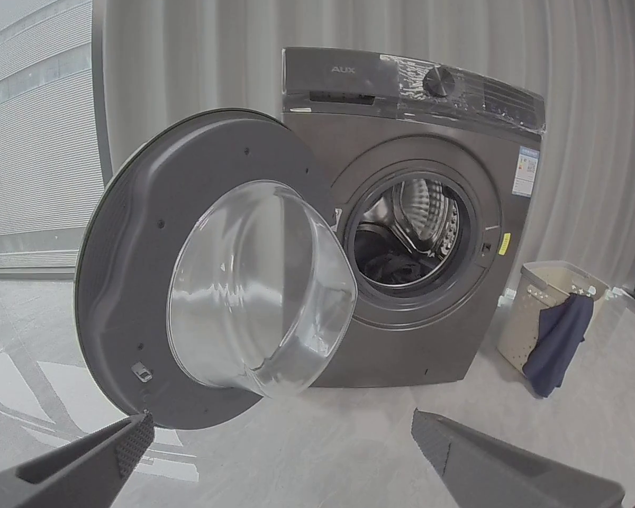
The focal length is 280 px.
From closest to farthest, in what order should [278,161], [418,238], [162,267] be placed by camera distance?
[162,267], [278,161], [418,238]

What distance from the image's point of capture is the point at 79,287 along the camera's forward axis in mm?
177

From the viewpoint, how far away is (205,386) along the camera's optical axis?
12.17 inches

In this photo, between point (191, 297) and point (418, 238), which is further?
point (418, 238)

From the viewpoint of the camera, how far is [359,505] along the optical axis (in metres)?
0.448

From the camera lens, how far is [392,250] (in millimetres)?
912

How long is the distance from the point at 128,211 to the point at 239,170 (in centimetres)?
12.9

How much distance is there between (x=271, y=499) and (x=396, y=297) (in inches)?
21.55

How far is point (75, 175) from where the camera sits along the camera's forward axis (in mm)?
962

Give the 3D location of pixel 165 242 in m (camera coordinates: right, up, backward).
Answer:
(-0.138, 0.012, -0.227)

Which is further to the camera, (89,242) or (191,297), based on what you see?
(191,297)

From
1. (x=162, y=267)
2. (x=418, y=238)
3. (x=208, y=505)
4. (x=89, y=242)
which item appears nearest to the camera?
(x=89, y=242)

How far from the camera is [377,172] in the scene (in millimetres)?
546

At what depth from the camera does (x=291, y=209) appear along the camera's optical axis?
1.157 feet

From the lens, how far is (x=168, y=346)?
251 mm

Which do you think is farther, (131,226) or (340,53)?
(340,53)

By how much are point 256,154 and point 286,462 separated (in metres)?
0.646

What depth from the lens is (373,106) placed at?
0.484 m

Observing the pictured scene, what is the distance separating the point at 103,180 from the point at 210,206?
1.118 m

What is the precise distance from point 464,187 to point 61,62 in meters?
1.598

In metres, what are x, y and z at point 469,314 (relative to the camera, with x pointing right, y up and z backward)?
(0.412, -0.154, -0.688)

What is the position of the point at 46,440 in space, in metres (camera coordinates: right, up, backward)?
(-0.691, -0.480, -0.398)

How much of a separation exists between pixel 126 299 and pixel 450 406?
0.876 metres
